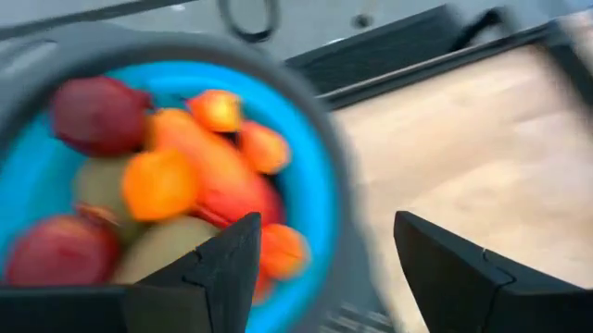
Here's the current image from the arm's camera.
The left/right gap between the gripper fingers and the fruit measures 75 mm left.
The fruit lies ahead of the gripper tips, along the gripper axis, by 50 mm.
The scene depth at the blue bowl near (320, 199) is 190 mm.
